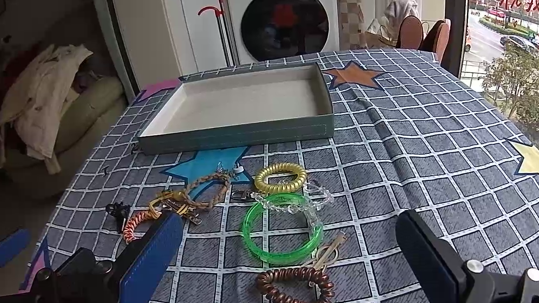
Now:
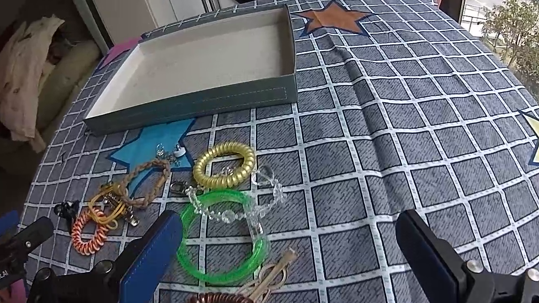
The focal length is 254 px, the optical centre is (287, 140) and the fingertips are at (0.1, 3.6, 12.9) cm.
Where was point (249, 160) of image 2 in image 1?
[302, 174]
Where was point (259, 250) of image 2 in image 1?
[316, 235]
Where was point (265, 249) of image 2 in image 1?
[320, 235]
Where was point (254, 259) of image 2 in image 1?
[312, 243]
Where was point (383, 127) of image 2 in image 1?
[399, 153]
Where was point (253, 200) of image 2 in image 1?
[309, 200]
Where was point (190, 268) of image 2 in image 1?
[259, 253]
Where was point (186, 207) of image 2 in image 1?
[249, 209]
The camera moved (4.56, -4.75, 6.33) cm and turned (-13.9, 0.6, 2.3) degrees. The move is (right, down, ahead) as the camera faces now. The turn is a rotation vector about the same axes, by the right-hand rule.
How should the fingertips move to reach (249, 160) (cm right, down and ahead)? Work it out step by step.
Match in image 1: (302, 174)
Lens distortion: small
Without the rotation = (302, 174) rotated by (13.9, -0.6, -2.3) degrees = (299, 112)
Parallax in x = 299 - 249 = 50 px
Pixels from centre = 299 - 287 = 12 px
Depth = (focal length * move right - pixels from centre * move ahead) / parallax = (254 * 4.56 - 12 * 6.33) / 50 = (1158.24 - 75.96) / 50 = 1082.28 / 50 = 21.6 cm
Right of the camera = (x - centre x) * depth / focal length = (249 - 287) * 21.6 / 254 = -3.2 cm
Down from the camera = (y - centre y) * depth / focal length = (160 - 140) * 21.6 / 254 = 1.7 cm
Offset = (right, down, depth) - fingertips = (-3.2, 1.7, 21.6) - (0.1, 3.6, 12.9) = (-3.3, -1.9, 8.7) cm
Between the fingers? no
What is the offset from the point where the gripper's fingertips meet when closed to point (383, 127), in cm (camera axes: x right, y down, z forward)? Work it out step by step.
Match in image 1: (399, 153)
Lens distortion: small
Without the rotation = (399, 153) rotated by (13.9, -0.6, -2.3) degrees = (397, 86)
Parallax in y = 86 - 127 = -41 px
Pixels from centre = 86 - 140 = -54 px
Depth = (focal length * move down - pixels from centre * move ahead) / parallax = (254 * (-4.75) - (-54) * 6.33) / (-41) = (-1206.5 - (-341.82)) / (-41) = -864.68 / (-41) = 21.1 cm
Right of the camera ~ 8.4 cm
Down from the camera ~ -1.2 cm
Offset = (right, down, depth) - fingertips = (8.4, -1.2, 21.1) - (0.1, 3.6, 12.9) = (8.3, -4.8, 8.2) cm
Between the fingers? no
